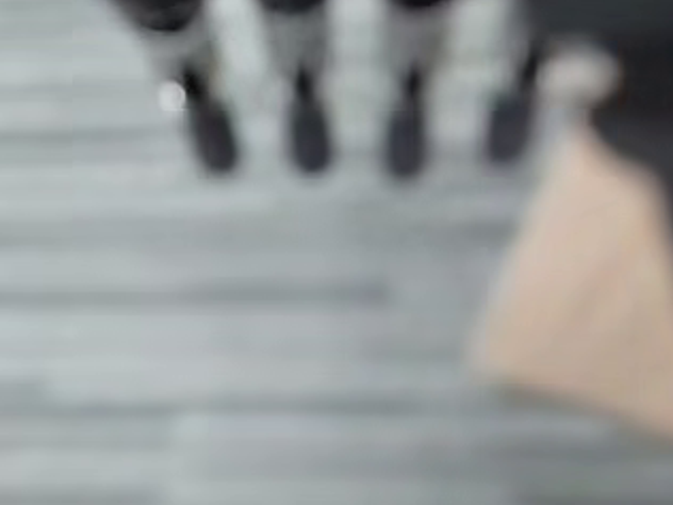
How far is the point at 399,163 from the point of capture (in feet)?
0.488

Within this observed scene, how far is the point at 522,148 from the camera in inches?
4.91

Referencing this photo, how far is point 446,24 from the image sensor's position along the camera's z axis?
11.0 cm

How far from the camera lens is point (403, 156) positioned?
0.148 metres

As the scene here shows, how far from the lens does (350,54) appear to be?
590 millimetres
